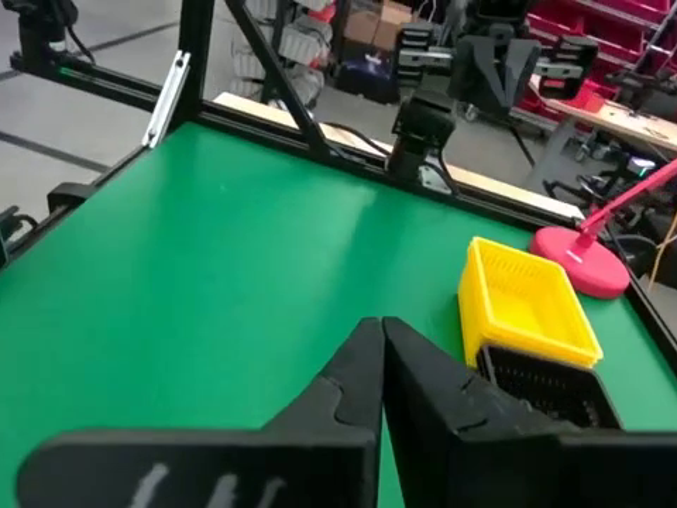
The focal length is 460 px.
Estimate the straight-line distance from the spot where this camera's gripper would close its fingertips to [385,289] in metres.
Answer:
0.40

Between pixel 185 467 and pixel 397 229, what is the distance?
0.60 meters

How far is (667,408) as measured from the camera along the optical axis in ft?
1.58

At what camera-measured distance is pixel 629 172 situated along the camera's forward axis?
3.04 m

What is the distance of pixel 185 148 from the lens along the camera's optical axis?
24.96 inches

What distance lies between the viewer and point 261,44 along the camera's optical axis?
0.64 meters

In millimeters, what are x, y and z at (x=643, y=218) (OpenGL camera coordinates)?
(1862, 220, -2773)

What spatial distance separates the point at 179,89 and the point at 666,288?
2.82 metres

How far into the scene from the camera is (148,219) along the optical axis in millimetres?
490

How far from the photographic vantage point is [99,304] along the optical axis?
381mm

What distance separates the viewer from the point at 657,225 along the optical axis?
2657mm

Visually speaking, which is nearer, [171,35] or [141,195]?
[141,195]

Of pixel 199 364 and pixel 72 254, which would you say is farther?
pixel 72 254

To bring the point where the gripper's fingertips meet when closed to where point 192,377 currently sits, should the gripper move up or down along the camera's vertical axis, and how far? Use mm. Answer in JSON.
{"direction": "down", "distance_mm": 77}

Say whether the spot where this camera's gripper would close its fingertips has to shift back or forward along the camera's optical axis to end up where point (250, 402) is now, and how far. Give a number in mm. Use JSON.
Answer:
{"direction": "forward", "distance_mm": 241}

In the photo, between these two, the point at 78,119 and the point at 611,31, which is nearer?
the point at 78,119

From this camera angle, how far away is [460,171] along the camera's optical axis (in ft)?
2.79

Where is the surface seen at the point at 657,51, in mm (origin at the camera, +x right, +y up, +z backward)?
(2257, 1432, -3211)

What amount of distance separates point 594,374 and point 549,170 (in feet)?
7.86

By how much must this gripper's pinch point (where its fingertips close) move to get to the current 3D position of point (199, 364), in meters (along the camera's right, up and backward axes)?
(-0.121, -0.070, -0.255)

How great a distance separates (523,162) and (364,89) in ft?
4.26

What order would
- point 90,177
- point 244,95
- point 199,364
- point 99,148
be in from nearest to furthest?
point 199,364 < point 90,177 < point 99,148 < point 244,95

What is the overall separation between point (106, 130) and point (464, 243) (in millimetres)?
2274

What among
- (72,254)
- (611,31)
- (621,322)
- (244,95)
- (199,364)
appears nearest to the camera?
(199,364)

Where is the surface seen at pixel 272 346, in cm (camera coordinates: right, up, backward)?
(-5.8, -8.1, -40.0)

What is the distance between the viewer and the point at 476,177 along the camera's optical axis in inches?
33.27

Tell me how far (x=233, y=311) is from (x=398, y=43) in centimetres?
29.3
